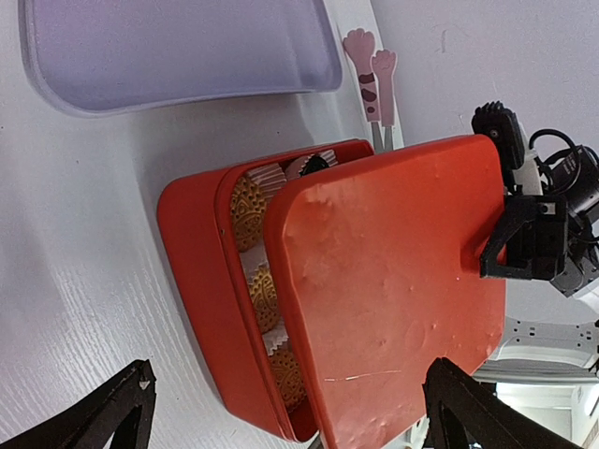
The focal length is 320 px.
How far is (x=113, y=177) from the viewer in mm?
148

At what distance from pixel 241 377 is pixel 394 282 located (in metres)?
0.103

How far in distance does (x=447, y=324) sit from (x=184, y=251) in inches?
6.48

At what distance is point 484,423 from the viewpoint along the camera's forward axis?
0.058m

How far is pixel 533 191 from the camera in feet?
0.681

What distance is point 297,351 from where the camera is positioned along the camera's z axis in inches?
5.35

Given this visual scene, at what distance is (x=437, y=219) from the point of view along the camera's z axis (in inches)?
6.53

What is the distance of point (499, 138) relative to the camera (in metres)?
0.208

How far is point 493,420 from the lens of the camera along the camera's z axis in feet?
0.180

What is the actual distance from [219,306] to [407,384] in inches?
4.84

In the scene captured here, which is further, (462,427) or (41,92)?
(41,92)

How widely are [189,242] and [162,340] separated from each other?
0.065m

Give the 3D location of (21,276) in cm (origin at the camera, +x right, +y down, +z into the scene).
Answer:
(-12.1, 2.6, 10.7)

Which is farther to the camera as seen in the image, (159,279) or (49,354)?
(159,279)

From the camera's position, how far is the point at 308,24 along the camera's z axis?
0.298m

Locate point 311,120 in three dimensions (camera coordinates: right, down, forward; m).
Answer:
(0.020, -0.096, 0.299)

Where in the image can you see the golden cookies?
[264, 295]

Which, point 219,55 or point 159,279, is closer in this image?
point 159,279
